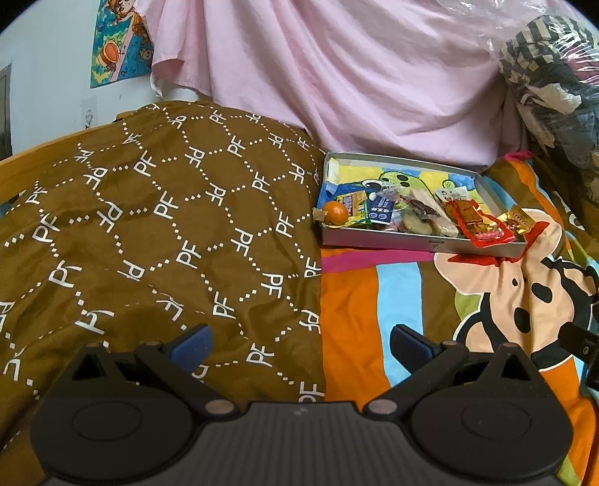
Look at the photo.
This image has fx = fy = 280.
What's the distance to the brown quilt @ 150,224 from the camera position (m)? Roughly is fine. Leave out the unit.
0.28

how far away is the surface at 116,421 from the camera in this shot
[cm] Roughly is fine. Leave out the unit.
4

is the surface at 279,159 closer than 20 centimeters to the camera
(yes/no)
no

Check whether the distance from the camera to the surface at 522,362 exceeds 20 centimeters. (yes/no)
no

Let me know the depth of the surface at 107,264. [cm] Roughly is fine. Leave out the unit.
22

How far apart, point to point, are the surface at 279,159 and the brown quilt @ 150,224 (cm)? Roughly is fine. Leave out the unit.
23

